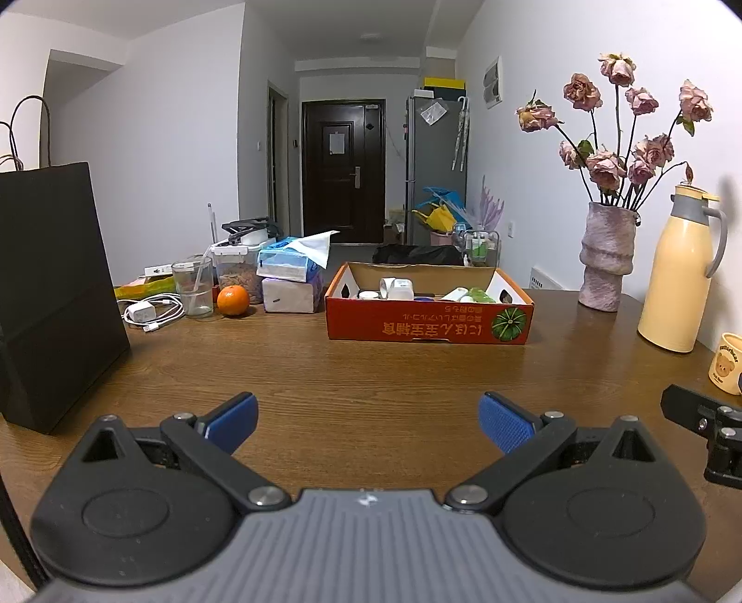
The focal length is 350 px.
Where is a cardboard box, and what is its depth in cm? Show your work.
Location: (351, 317)
Endpoints: (325, 300), (533, 307)
Size in the image = sqrt((533 - 325)**2 + (307 - 300)**2) = 208 px
Physical size ~ 33.1 cm
Distance from the camera = focal length * physical size / size in the image = 350 * 33.1 / 208 = 55.7 cm
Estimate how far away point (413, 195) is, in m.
3.115
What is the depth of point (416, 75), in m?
4.085
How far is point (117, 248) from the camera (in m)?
2.831
